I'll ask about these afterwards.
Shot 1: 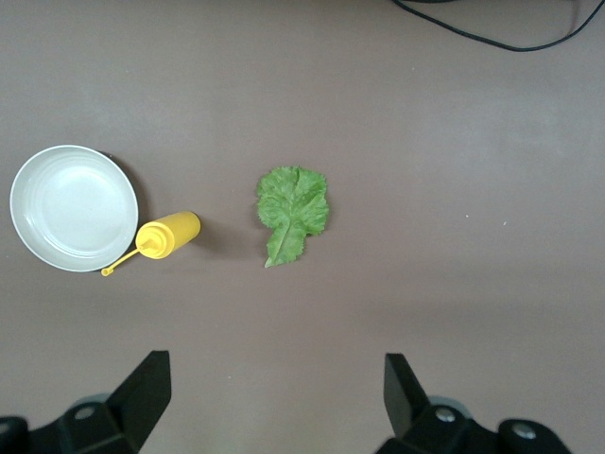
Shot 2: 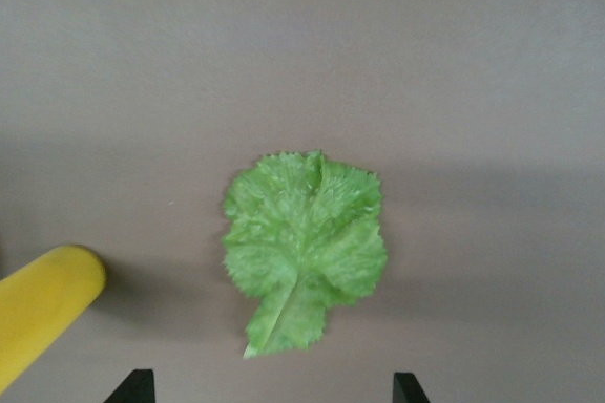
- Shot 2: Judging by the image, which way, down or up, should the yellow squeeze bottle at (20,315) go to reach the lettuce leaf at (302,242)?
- Up.
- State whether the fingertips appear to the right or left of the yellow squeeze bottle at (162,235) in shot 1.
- Right.
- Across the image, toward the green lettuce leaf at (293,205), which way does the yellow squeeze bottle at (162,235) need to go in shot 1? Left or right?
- Right.
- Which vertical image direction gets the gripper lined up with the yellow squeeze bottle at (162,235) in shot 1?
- Up.
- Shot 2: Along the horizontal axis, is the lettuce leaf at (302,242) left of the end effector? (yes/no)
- No.
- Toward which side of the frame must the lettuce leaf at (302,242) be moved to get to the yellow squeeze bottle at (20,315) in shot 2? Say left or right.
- Left.
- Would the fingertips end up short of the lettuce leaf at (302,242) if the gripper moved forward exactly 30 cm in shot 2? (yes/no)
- No.
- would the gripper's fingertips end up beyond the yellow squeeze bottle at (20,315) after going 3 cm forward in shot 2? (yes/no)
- No.
